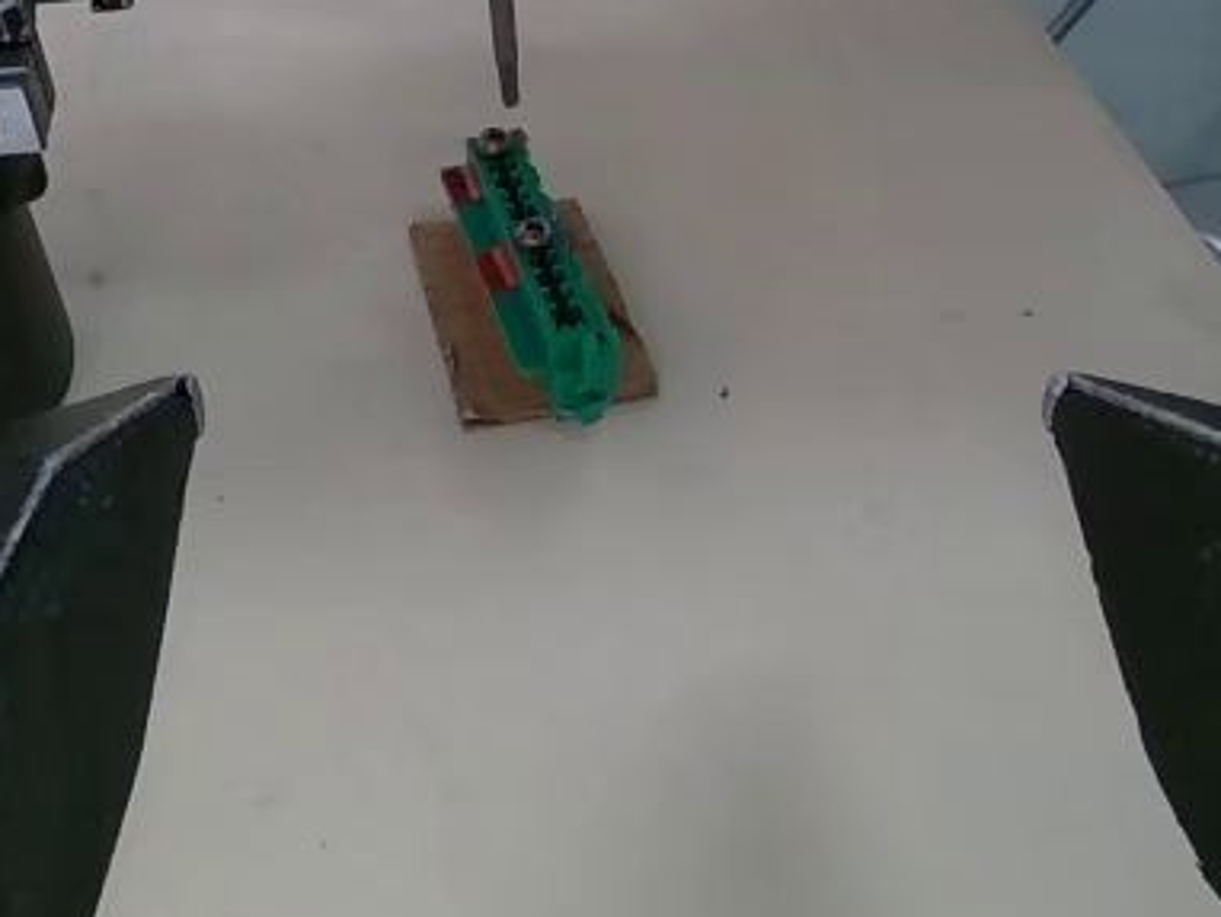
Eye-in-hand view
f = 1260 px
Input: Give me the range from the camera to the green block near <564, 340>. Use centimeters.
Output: 16.3
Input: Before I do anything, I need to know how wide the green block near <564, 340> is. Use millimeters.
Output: 13
